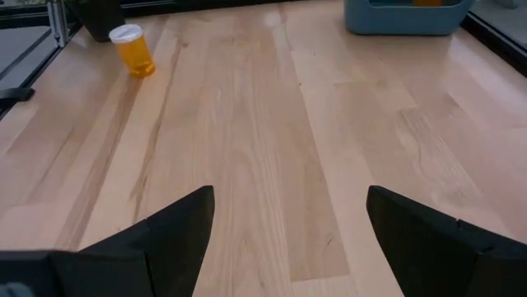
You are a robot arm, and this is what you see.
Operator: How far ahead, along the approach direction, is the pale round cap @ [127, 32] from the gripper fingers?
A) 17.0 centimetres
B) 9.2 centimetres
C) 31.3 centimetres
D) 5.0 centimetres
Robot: C)
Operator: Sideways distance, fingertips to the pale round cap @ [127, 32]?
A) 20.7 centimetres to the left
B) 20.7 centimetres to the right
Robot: A)
